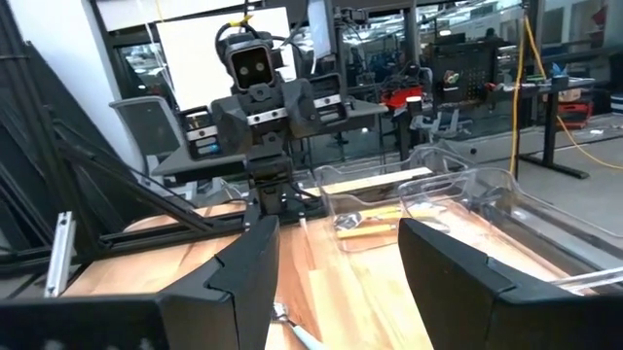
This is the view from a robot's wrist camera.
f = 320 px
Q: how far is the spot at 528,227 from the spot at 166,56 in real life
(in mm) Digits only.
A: 3111
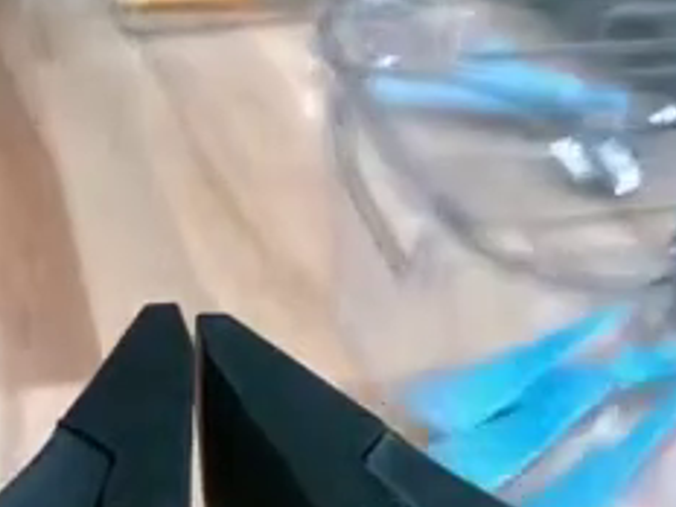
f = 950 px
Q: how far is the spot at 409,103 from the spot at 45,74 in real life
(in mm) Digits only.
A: 203
